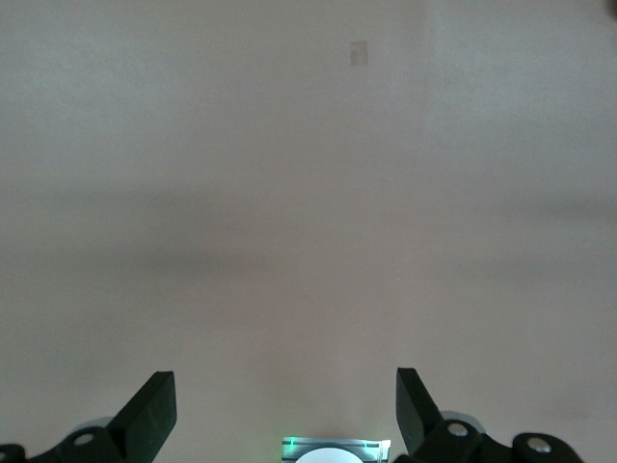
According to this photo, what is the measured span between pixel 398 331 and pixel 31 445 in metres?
0.690

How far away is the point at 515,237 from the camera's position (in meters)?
0.560

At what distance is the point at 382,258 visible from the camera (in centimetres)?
57.0

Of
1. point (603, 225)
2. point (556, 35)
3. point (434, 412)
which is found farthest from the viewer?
point (603, 225)

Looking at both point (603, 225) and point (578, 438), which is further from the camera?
point (578, 438)

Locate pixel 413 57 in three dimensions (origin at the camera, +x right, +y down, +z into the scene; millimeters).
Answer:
(135, -237, 494)

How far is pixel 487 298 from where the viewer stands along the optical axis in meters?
0.587

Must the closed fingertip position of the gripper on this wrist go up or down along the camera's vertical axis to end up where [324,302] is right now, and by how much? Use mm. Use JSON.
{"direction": "down", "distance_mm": 43}

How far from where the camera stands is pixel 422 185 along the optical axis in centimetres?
54.0

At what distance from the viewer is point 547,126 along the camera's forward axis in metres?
0.516

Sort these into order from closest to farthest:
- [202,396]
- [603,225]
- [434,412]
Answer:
[434,412] < [603,225] < [202,396]

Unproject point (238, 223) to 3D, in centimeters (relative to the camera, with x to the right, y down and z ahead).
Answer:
(-10.8, -1.8, 55.6)

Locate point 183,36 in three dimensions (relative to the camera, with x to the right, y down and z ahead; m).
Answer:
(-0.169, -0.263, 0.490)

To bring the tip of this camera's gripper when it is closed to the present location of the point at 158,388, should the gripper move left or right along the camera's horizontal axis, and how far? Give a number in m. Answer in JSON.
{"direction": "left", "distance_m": 0.045}

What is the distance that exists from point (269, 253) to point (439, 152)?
0.286 meters

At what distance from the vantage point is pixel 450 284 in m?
0.581

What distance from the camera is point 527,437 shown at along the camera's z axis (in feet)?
0.327

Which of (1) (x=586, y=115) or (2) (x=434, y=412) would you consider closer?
(2) (x=434, y=412)

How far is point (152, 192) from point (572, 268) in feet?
2.119

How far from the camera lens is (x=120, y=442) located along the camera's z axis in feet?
0.364

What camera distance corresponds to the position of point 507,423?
0.652 metres

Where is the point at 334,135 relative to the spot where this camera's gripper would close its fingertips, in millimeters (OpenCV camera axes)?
(42, -202, 357)

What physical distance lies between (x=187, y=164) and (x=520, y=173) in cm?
47.7

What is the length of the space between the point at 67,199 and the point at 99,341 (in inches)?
9.43

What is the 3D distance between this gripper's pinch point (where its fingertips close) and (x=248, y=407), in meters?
0.549

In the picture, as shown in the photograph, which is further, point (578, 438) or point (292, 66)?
point (578, 438)

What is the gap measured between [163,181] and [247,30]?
23.8cm
